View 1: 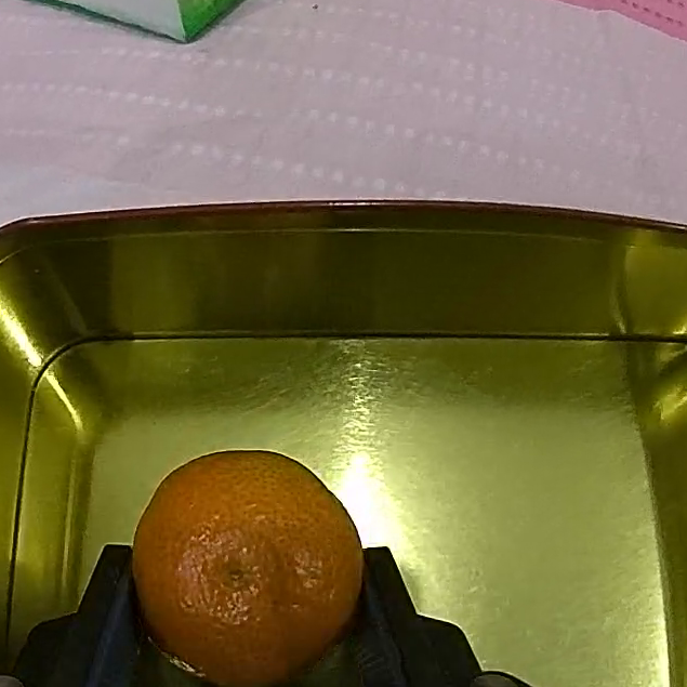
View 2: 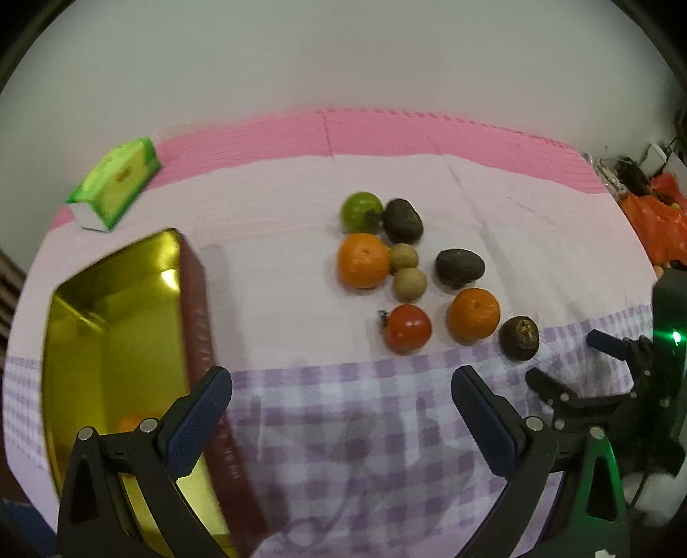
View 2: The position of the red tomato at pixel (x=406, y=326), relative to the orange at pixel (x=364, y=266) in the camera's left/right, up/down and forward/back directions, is 2.6 centimetres to the right, 4.0 centimetres down and 1.8 centimetres back.
